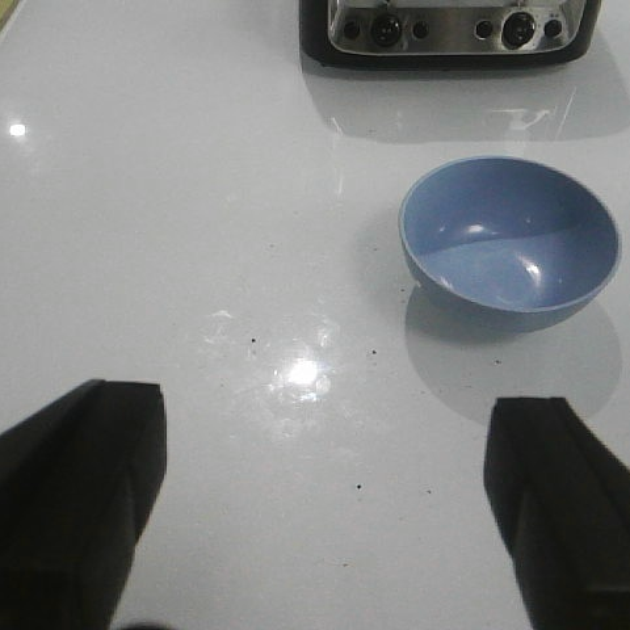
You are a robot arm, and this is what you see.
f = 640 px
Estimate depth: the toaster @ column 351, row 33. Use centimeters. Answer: Roughly 57.0 cm from the viewpoint.
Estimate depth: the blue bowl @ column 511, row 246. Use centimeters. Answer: Roughly 46.0 cm from the viewpoint.
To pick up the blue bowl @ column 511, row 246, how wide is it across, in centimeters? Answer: About 13.4 cm, judging by the image.
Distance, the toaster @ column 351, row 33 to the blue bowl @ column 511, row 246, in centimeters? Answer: The distance is about 25.0 cm.
